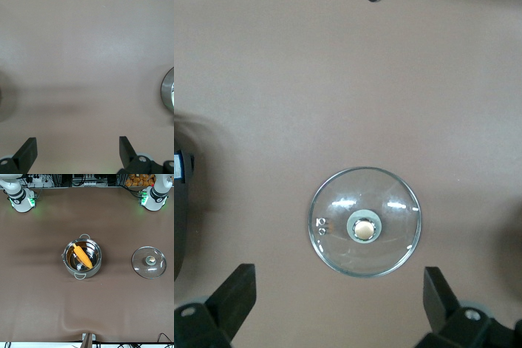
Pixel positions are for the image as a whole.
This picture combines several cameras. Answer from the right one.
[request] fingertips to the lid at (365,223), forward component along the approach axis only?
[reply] 39.1 cm forward.
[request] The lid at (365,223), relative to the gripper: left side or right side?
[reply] My answer: right.
